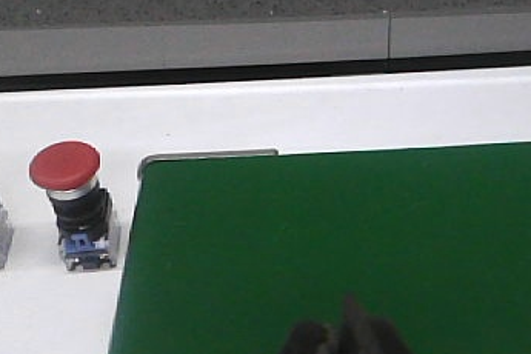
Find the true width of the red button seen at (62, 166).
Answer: 3.8cm or so.
